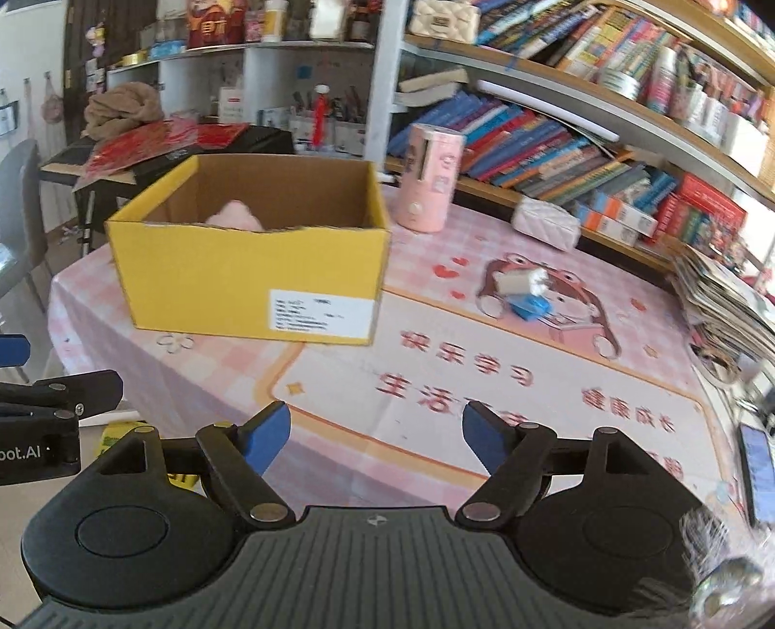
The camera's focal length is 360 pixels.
Which way should someone move the quilted pink pouch so it appears centred left-to-right in the photo, with the camera unchanged?
Answer:
left
Does the pink cylinder measure over 100 millimeters across?
Answer:
no
Along the camera's axes, how far is it from the pink cylinder @ (x=431, y=177) to the quilted pink pouch @ (x=545, y=223) in each of left/right, up/down and forward/back? Give it in millimetres.
Answer:
right: 218, down: 36, forward: 79
